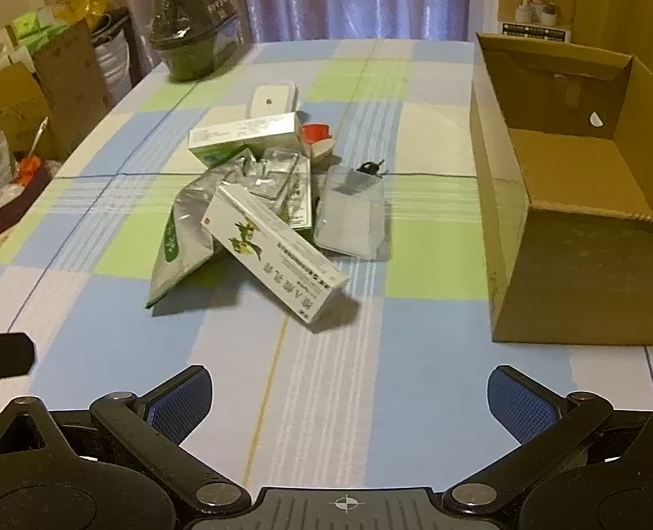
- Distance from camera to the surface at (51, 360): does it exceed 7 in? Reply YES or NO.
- YES
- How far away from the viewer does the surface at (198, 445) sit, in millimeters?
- 275 mm from the camera.
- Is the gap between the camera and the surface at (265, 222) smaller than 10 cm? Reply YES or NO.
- NO
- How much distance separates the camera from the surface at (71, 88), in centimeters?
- 116.7 cm or so.
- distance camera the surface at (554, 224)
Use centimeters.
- The camera is 22.0 cm from the surface at (554, 224).
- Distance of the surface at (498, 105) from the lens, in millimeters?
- Its depth is about 296 mm.
